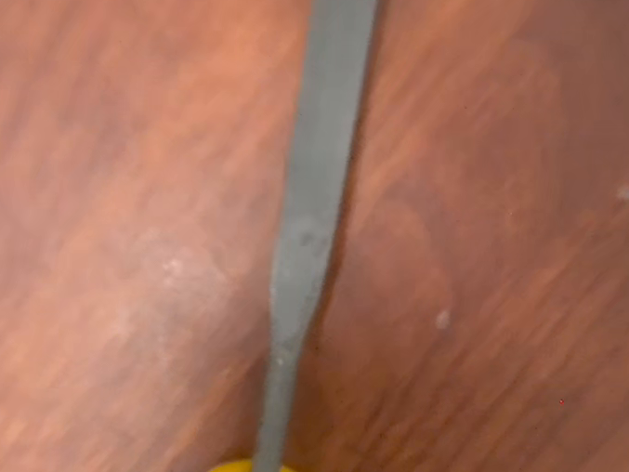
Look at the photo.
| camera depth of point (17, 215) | 83 mm. |
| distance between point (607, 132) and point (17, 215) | 74 mm. |
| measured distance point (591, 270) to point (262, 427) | 46 mm. |
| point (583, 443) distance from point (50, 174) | 77 mm. |
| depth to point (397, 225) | 78 mm. |
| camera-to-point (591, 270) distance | 77 mm. |
